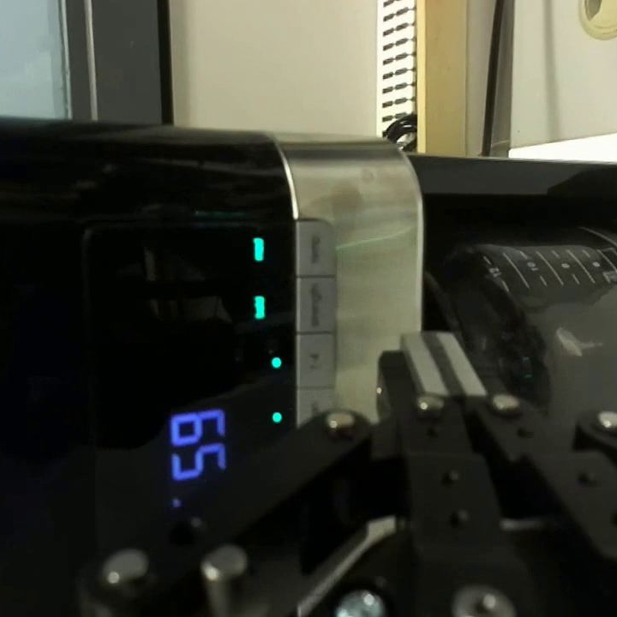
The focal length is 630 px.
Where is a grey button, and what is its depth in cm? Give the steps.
Pixel: (316, 288)
Endpoints: (316, 278), (316, 332)
Apparent size = 332 - 278 = 54 px
Physical size ≈ 1.6 cm
Distance = focal length × physical size / apparent size = 630 × 1.6 / 54 = 18.7 cm
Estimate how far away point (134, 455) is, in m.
0.164
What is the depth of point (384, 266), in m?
0.189
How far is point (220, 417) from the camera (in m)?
0.173
